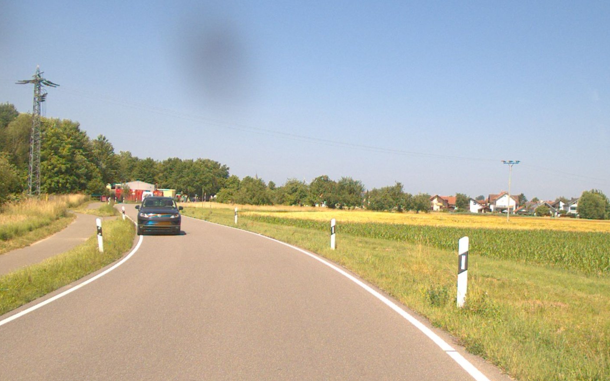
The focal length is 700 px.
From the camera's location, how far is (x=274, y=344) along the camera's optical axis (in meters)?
7.64

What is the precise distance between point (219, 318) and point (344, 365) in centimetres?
326

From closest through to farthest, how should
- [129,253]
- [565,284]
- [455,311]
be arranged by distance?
[455,311]
[565,284]
[129,253]

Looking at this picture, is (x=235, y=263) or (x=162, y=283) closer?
(x=162, y=283)

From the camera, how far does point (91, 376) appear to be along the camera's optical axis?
6.43m

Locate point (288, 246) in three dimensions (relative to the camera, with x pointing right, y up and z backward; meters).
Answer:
(-0.58, -1.90, -24.83)

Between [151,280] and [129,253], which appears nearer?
[151,280]

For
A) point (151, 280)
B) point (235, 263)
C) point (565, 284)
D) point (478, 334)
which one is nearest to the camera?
point (478, 334)

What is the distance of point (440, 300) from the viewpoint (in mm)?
9929

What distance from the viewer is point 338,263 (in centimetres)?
1785

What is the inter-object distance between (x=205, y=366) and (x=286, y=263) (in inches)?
448

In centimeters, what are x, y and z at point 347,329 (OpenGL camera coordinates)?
(53, -163, -862)

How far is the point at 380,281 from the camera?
13.8m

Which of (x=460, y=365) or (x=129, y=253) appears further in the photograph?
(x=129, y=253)

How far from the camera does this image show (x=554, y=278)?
2166cm

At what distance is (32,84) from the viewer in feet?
248

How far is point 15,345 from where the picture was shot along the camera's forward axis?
7.76 m

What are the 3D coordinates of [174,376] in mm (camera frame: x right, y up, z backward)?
(-1168, -1587, -6327)

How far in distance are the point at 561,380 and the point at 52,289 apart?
9.69 m

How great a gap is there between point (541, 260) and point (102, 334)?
2401 centimetres

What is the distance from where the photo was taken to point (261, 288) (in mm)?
12845

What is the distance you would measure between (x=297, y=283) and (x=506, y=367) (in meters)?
7.49

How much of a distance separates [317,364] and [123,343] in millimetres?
2357
